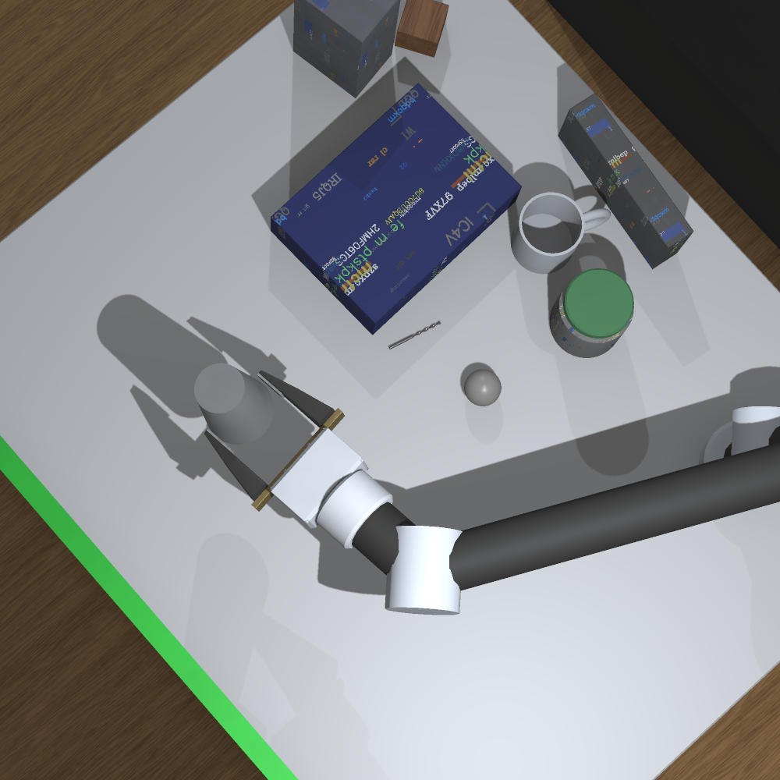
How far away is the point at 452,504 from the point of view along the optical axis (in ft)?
6.96

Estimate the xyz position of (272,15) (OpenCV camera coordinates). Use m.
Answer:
(-0.183, -0.583, 3.100)

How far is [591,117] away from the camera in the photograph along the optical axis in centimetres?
211.4

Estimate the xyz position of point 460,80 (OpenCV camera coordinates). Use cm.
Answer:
(7.8, -34.4, 221.1)

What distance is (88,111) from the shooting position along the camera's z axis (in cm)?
305.4

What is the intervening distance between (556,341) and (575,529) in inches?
12.88

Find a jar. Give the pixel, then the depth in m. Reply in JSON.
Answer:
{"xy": [591, 313], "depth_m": 2.062}

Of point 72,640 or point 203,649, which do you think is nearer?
point 203,649

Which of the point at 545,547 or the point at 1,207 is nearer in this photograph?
the point at 545,547

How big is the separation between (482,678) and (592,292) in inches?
16.51

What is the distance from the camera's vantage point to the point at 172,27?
308.7 cm

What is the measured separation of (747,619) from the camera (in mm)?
2114

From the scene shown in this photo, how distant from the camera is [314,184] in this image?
83.37 inches

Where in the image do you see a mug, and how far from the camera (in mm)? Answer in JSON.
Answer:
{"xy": [551, 232], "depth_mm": 2179}

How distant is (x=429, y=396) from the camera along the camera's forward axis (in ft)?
7.02

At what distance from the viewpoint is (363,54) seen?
2.08 meters

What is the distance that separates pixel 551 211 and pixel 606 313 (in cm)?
16.6

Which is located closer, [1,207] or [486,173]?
[486,173]

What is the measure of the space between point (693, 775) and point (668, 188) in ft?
3.52
